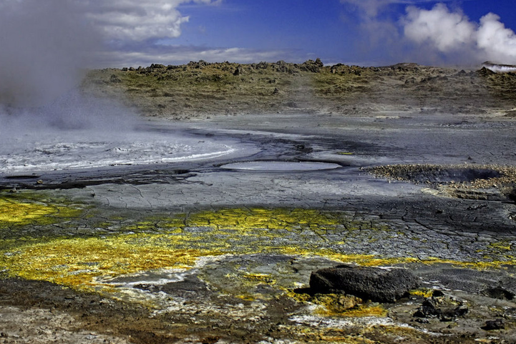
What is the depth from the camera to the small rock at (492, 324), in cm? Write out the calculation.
Opposite edges: (481, 326), (504, 324)
Real span across the view ~ 16.2 cm
Span in the image = sqrt((504 - 481)**2 + (326 - 324)**2) = 23 px
Focal length ~ 600 px
Depth = focal length * real span / span in the image = 600 * 16.2 / 23 = 422.6 cm
